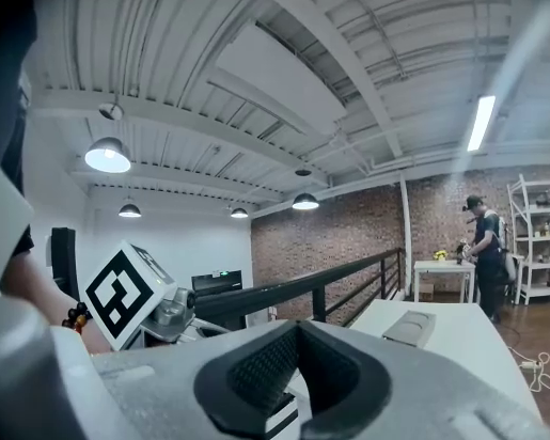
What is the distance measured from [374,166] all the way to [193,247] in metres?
5.339

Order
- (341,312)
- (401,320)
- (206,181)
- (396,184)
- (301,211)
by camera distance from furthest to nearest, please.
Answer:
(301,211) > (206,181) > (341,312) > (396,184) > (401,320)

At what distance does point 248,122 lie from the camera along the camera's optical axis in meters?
2.321

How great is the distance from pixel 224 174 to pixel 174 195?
80.15 inches

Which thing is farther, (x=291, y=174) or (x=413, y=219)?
(x=291, y=174)

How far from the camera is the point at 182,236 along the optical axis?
4.748 meters

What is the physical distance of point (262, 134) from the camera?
2.596m

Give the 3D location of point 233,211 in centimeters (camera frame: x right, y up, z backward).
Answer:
(-120.8, 24.0, -471.1)

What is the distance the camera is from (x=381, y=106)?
1.572 metres

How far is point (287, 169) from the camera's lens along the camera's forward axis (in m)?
3.317

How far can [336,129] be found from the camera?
6.636ft

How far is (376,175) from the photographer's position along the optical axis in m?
3.111

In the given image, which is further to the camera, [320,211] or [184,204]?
[184,204]

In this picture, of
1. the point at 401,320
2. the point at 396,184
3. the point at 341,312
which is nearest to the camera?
the point at 401,320

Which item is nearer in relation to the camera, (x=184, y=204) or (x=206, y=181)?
(x=206, y=181)

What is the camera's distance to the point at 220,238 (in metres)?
5.459

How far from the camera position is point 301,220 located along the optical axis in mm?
4633

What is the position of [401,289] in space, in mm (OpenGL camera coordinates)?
(2472, -1343, -2416)

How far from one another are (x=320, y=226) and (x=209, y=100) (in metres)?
3.517

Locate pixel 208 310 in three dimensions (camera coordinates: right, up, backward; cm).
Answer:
(-18.6, -23.7, -38.8)

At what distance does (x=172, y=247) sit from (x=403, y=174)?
6.239 meters

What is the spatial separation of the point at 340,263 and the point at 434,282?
6.883 feet

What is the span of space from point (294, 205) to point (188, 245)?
3722 mm
